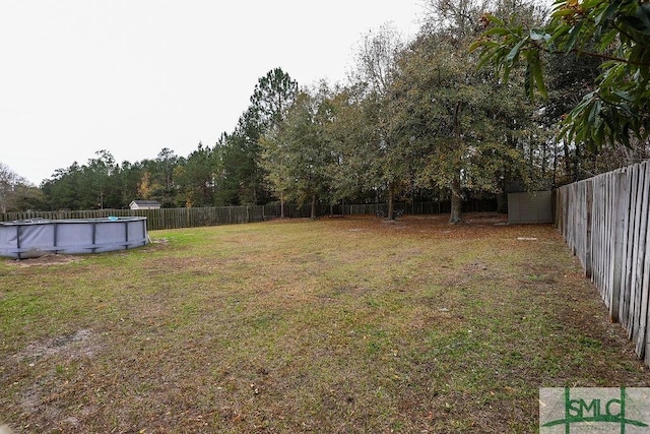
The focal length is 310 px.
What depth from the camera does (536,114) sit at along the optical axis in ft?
43.7

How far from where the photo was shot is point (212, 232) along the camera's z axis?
52.6ft

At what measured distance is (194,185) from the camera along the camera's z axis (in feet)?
115

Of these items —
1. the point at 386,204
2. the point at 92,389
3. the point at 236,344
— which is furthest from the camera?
the point at 386,204

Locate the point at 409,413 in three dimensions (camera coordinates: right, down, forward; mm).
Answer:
(528, 1220, 1902)

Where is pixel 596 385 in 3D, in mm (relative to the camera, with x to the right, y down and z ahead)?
(1849, 1148, 2080)

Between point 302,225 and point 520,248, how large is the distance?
12980mm

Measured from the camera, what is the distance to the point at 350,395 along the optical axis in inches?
82.6

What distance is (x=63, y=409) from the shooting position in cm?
204

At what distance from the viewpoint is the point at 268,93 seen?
27312 mm

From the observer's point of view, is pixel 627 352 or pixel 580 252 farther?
pixel 580 252

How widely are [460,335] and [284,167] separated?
61.3 ft

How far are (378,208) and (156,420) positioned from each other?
24.1 m

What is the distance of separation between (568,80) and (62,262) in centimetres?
2069

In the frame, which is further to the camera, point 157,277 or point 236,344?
point 157,277

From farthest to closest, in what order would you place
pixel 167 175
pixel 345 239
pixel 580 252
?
pixel 167 175 > pixel 345 239 > pixel 580 252

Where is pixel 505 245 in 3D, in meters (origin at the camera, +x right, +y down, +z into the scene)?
(4.78, 0.75, 8.10)

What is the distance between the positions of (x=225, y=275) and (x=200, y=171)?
30414 mm

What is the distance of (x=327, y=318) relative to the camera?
11.6 ft

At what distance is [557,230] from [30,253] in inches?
618

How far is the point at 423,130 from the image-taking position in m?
12.2

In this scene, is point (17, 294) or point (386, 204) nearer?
point (17, 294)

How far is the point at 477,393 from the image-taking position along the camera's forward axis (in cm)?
206
